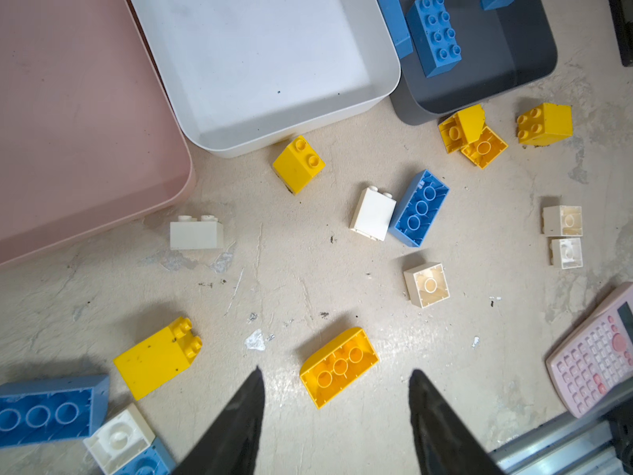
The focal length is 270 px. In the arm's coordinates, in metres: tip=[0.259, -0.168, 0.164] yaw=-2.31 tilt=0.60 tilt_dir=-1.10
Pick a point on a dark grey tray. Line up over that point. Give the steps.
Dark grey tray: pixel (505, 38)
Going straight down, the gripper lands at: (293, 306)
Gap right in the picture ≈ 0.244 m
Gap up in the picture ≈ 0.278 m
Picture right, in the arm's axes = (cos(yaw), sin(yaw)) = (cos(-2.31), sin(-2.31)) = (-0.674, -0.739)
Picture up, in the arm's axes = (-sin(yaw), cos(yaw)) = (0.739, -0.674)
Move = gap right * picture right + gap up * picture up = 0.244 * (-0.674, -0.739) + 0.278 * (0.739, -0.674) = (0.041, -0.368) m
Goal = tip + move = (0.259, -0.168) + (0.041, -0.368) = (0.300, -0.536) m
Length of the move = sqrt(0.041^2 + (-0.368)^2) = 0.370 m
Lined up before moving (within 0.02 m)? 0.370 >= 0.02, so no
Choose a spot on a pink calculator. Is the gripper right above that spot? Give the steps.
Pink calculator: pixel (616, 340)
Going straight down, the gripper lands at: (293, 306)
Gap right in the picture ≈ 0.373 m
Gap up in the picture ≈ -0.053 m
Picture right, in the arm's axes = (cos(yaw), sin(yaw)) = (cos(-2.31), sin(-2.31)) = (-0.674, -0.739)
Picture up, in the arm's axes = (-sin(yaw), cos(yaw)) = (0.739, -0.674)
Move = gap right * picture right + gap up * picture up = 0.373 * (-0.674, -0.739) + (-0.053) * (0.739, -0.674) = (-0.291, -0.240) m
Goal = tip + move = (0.259, -0.168) + (-0.291, -0.240) = (-0.032, -0.408) m
Length of the move = sqrt((-0.291)^2 + (-0.240)^2) = 0.377 m
Lined up (within 0.02 m)? 0.377 >= 0.02, so no
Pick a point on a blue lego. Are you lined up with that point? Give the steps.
Blue lego: pixel (25, 413)
Going straight down, the gripper lands at: (293, 306)
Gap right in the picture ≈ -0.179 m
Gap up in the picture ≈ -0.055 m
Picture right, in the arm's axes = (cos(yaw), sin(yaw)) = (cos(-2.31), sin(-2.31)) = (-0.674, -0.739)
Picture up, in the arm's axes = (-sin(yaw), cos(yaw)) = (0.739, -0.674)
Move = gap right * picture right + gap up * picture up = -0.179 * (-0.674, -0.739) + (-0.055) * (0.739, -0.674) = (0.080, 0.169) m
Goal = tip + move = (0.259, -0.168) + (0.080, 0.169) = (0.339, 0.001) m
Length of the move = sqrt(0.080^2 + 0.169^2) = 0.187 m
Lined up (within 0.02 m)? 0.187 >= 0.02, so no
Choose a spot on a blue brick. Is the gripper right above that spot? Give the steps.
Blue brick: pixel (434, 35)
Going straight down, the gripper lands at: (293, 306)
Gap right in the picture ≈ 0.129 m
Gap up in the picture ≈ 0.240 m
Picture right, in the arm's axes = (cos(yaw), sin(yaw)) = (cos(-2.31), sin(-2.31)) = (-0.674, -0.739)
Picture up, in the arm's axes = (-sin(yaw), cos(yaw)) = (0.739, -0.674)
Move = gap right * picture right + gap up * picture up = 0.129 * (-0.674, -0.739) + 0.240 * (0.739, -0.674) = (0.090, -0.257) m
Goal = tip + move = (0.259, -0.168) + (0.090, -0.257) = (0.349, -0.425) m
Length of the move = sqrt(0.090^2 + (-0.257)^2) = 0.272 m
Lined up (within 0.02 m)? 0.272 >= 0.02, so no
